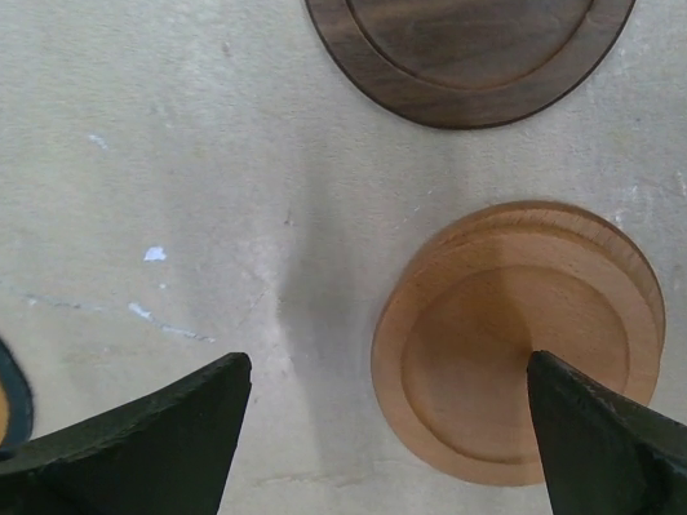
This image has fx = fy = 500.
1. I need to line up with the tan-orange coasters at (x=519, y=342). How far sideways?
right by 4 centimeters
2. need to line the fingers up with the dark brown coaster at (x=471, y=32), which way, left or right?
right
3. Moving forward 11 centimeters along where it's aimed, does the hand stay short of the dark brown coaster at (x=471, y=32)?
no
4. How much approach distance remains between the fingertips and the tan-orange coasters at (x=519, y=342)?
1 centimeter
